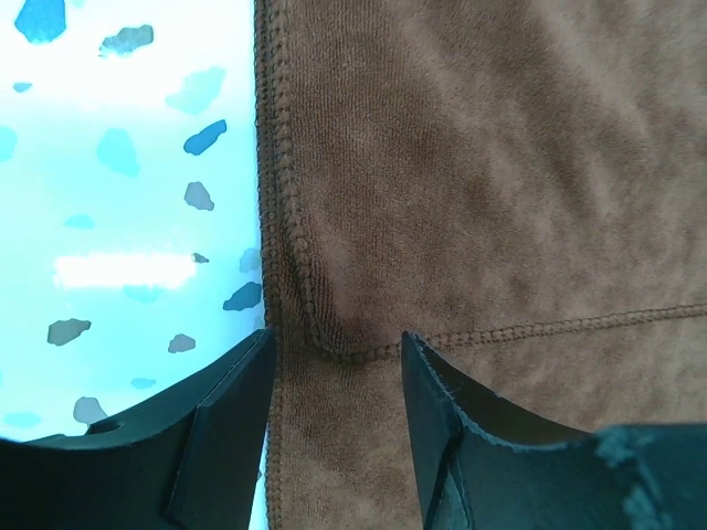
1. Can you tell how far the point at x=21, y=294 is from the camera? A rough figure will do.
~144 mm
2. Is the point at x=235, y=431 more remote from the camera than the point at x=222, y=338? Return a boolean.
False
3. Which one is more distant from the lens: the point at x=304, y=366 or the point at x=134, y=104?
The point at x=304, y=366
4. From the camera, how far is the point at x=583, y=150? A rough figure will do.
~166 mm
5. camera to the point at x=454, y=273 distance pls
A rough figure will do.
~170 mm
